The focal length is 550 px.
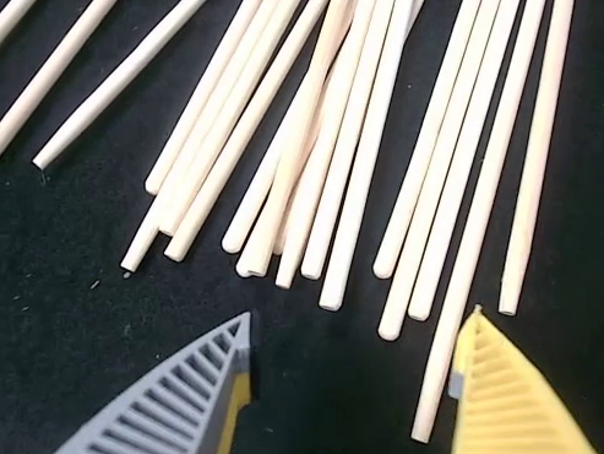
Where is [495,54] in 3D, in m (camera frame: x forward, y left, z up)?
(0.190, -0.065, 0.058)

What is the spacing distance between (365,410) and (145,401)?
0.245ft

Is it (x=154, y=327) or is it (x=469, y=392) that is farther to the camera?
(x=154, y=327)

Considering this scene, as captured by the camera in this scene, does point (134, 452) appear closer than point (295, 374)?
Yes

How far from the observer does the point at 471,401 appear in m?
0.10

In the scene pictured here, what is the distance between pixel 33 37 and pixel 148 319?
0.11 m

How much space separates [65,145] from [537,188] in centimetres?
15.3

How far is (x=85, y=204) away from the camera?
0.594 feet

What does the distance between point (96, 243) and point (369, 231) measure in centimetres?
8.7

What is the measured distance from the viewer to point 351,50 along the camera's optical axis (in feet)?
0.63

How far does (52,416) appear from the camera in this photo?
0.520ft

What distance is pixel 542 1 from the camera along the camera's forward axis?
19.6cm

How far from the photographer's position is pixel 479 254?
0.17m

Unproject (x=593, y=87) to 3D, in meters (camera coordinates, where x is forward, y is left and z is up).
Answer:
(0.187, -0.096, 0.046)

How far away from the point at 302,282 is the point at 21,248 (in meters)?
0.09

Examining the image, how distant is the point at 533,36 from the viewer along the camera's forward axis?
0.19 m

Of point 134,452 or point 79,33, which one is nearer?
point 134,452

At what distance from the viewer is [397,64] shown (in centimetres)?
19.0

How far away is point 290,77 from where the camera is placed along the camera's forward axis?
192 mm

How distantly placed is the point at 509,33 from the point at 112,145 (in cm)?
13.9

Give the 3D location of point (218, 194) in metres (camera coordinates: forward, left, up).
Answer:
(0.180, 0.027, 0.011)
